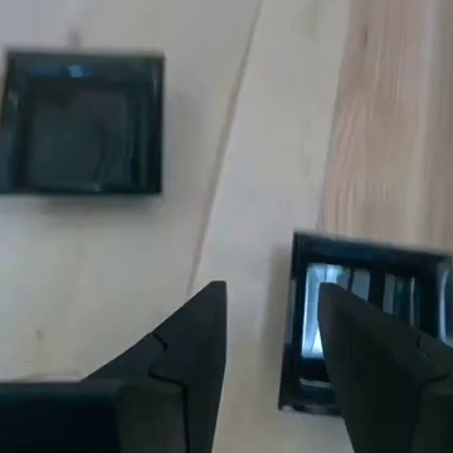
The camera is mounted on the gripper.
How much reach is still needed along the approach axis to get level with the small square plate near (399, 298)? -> 0.043 meters
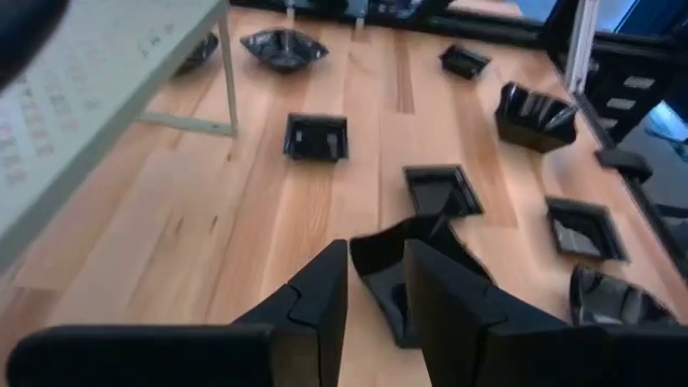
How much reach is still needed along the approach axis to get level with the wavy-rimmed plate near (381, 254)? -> 0.137 meters
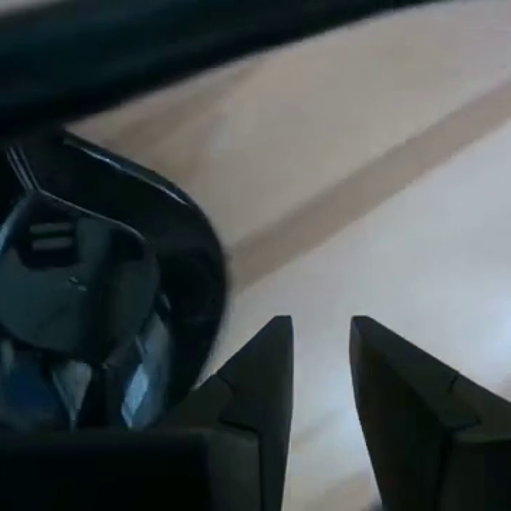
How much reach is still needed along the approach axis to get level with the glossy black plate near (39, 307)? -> 0.018 meters
